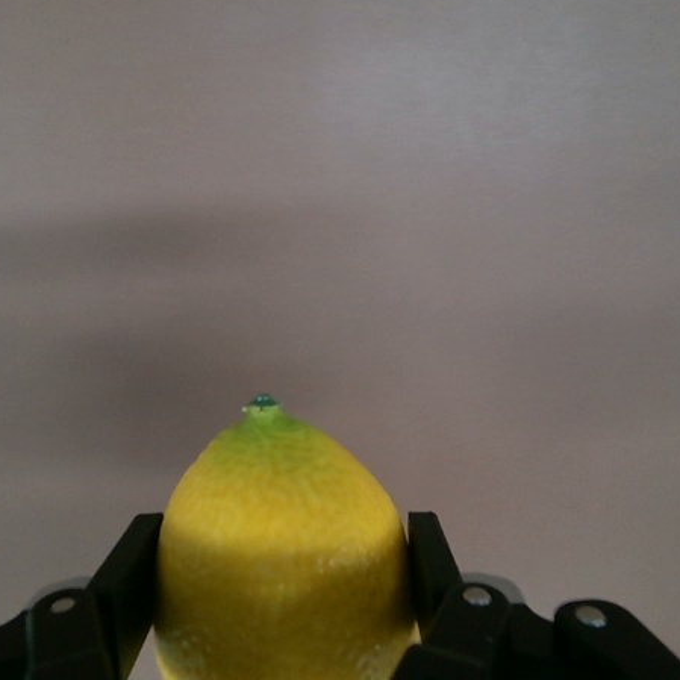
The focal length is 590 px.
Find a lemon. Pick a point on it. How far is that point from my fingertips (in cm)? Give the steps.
Where the fingertips would meet: pixel (287, 532), depth ≈ 16.4 cm
Lemon: pixel (283, 544), depth ≈ 11.6 cm
Ahead = object depth − fingertip depth = 11.6 − 16.4 = -4.8 cm
Right of the fingertips ≈ 0.2 cm
Down from the fingertips ≈ -1.5 cm
Total distance = √(ahead² + right² + down²) = √((-4.8)² + 0.2² + (-1.5)²) = 5.0 cm
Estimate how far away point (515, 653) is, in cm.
10.2
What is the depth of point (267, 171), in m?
0.330
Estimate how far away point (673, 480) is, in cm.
38.8
